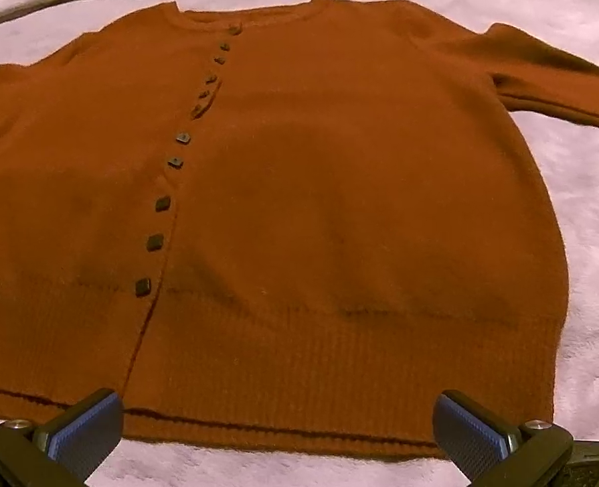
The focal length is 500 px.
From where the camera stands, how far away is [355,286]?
25.9cm

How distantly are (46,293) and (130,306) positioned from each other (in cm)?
5.7

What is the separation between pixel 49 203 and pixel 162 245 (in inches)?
3.71

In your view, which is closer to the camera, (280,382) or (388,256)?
(280,382)

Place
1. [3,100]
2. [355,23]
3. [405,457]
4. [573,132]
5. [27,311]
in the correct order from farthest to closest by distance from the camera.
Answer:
[355,23] > [3,100] > [573,132] > [27,311] > [405,457]

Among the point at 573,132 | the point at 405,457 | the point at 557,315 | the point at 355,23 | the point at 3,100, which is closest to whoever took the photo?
the point at 405,457

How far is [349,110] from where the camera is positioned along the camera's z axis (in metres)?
0.363

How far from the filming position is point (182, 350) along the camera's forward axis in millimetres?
241

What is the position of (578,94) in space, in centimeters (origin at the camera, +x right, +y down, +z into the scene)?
(24.3, -13.3, 37.2)

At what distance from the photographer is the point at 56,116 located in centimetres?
39.4

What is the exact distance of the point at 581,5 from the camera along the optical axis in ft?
1.975

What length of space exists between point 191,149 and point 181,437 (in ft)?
0.646

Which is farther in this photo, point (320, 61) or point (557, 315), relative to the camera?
point (320, 61)

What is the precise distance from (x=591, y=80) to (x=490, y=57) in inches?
3.97

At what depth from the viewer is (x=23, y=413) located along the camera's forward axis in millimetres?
225

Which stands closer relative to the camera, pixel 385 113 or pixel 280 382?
pixel 280 382

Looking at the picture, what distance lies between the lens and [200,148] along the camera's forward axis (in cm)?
33.4

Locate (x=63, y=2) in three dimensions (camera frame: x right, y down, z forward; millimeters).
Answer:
(-388, -413, 701)

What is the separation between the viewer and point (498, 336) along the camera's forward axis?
9.17 inches

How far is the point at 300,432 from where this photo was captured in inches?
8.58

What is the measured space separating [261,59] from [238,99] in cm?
7.8

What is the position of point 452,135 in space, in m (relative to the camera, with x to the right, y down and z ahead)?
(0.108, -0.077, 0.336)

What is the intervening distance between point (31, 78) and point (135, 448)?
0.448 metres
